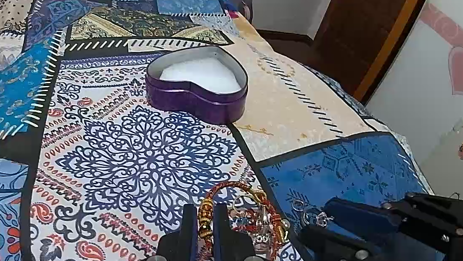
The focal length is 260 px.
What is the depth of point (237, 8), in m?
1.358
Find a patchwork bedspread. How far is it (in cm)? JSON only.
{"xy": [50, 174], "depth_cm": 15.5}
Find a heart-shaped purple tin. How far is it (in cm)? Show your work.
Location: (214, 108)
Opposite edges: (146, 72), (247, 91)
Apparent size = sqrt((247 - 146)**2 + (91 - 72)**2) = 103 px
Real size ~ 9.8 cm
Depth = focal length * real size / apparent size = 260 * 9.8 / 103 = 24.7 cm
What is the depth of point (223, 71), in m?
0.266
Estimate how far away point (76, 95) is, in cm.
23.5
